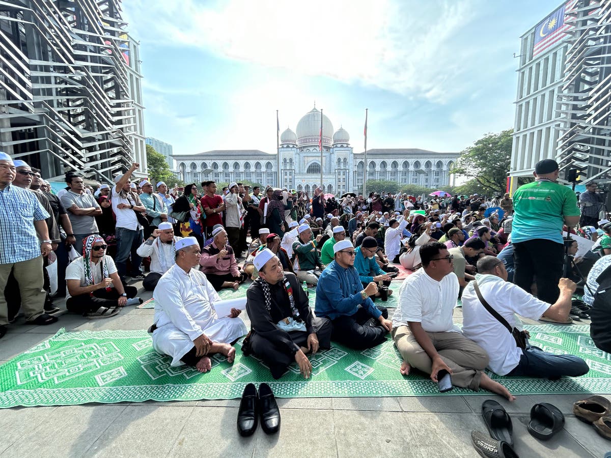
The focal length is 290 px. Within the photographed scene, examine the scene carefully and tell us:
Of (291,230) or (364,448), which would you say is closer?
(364,448)

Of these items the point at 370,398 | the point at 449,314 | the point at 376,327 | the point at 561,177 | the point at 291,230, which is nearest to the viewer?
the point at 370,398

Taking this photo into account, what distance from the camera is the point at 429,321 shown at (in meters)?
2.71

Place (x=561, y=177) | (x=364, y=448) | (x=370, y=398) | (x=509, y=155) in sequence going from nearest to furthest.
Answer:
(x=364, y=448), (x=370, y=398), (x=561, y=177), (x=509, y=155)

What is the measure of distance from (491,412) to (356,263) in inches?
96.9

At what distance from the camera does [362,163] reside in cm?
7919

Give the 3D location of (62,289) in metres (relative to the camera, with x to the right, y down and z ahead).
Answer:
(-4.07, 1.02, 4.89)

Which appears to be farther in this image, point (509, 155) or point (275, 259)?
point (509, 155)

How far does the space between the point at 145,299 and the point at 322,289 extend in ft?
10.3

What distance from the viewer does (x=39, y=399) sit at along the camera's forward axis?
230 cm

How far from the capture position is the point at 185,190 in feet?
21.6

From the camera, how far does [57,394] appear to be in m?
2.36

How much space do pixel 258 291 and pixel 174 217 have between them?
4.27 metres

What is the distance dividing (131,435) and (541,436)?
2.69 metres

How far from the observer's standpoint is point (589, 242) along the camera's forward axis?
4816mm

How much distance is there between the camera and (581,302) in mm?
4023

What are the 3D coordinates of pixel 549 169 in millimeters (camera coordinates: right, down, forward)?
(2929, -712, 3502)

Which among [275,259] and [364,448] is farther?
[275,259]

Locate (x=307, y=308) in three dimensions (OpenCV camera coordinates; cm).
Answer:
(2, 80, 294)

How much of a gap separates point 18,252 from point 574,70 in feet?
72.9

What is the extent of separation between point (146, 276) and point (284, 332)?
11.2 ft

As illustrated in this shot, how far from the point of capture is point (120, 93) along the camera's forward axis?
43.1 feet

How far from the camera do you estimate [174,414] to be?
2162mm
